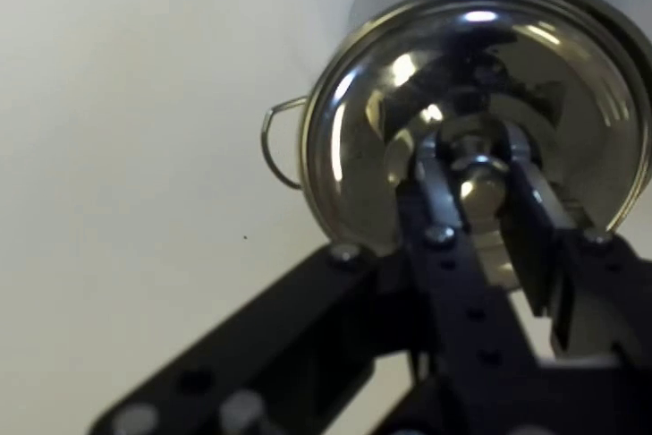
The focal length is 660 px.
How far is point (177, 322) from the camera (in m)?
0.339
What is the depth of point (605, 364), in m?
0.098
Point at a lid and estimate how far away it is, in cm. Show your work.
Location: (487, 53)
Opposite edges: (300, 131), (647, 94)
Span in the image = sqrt((647 - 300)^2 + (131 - 94)^2) = 349 px
Real span: about 9.2 cm
Depth = focal length * real span / span in the image = 660 * 9.2 / 349 = 17.4 cm
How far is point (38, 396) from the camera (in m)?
0.379
